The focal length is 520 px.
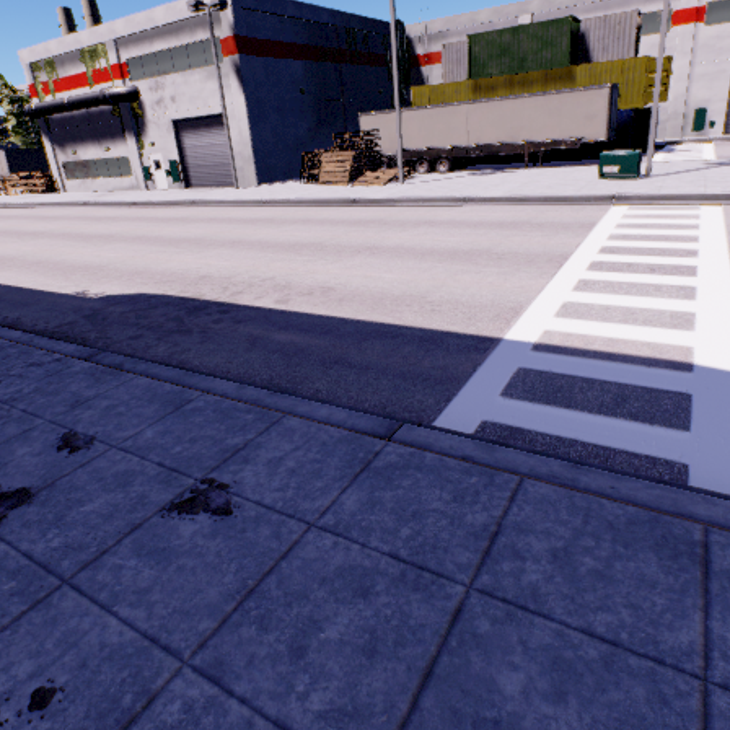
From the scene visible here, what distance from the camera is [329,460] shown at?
15.8ft

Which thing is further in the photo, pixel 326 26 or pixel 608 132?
pixel 326 26

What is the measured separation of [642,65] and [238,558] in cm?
3542

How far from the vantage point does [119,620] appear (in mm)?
3428

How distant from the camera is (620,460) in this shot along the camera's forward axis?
16.3 feet

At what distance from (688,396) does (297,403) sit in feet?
14.1

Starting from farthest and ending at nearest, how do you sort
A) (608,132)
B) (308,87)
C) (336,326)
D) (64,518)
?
(308,87), (608,132), (336,326), (64,518)

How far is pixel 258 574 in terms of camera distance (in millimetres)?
3692

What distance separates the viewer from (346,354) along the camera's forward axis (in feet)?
25.0

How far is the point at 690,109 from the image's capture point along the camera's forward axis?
37.2 meters

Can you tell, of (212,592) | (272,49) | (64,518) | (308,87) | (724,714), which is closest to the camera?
(724,714)

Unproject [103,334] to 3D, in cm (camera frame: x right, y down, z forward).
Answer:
(-474, -57, 924)

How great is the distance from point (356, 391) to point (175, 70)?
34213 millimetres

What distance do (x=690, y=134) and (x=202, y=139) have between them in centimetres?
3497

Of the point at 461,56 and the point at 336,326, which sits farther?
the point at 461,56

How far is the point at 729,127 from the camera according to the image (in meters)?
36.9

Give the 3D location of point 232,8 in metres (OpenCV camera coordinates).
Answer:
(-7.57, -20.25, 27.80)

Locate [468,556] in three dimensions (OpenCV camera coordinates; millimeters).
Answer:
(698, 1292, 3714)

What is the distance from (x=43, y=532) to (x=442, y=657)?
3244mm

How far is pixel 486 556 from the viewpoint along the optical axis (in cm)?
370

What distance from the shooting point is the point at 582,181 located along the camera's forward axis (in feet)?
67.9

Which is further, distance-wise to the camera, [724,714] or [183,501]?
[183,501]

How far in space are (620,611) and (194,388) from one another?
192 inches
